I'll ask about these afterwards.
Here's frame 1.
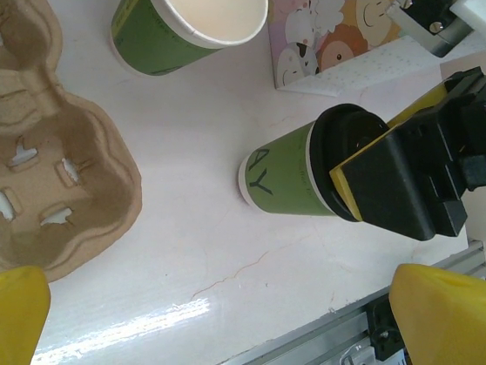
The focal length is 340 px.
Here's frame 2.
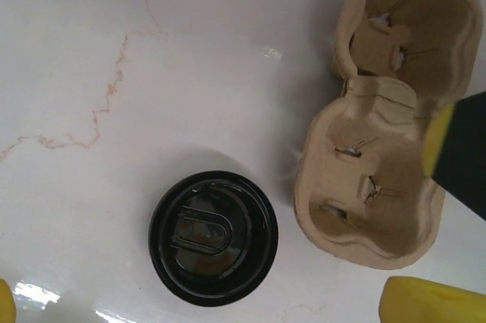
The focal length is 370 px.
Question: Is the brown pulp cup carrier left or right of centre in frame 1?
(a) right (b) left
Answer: b

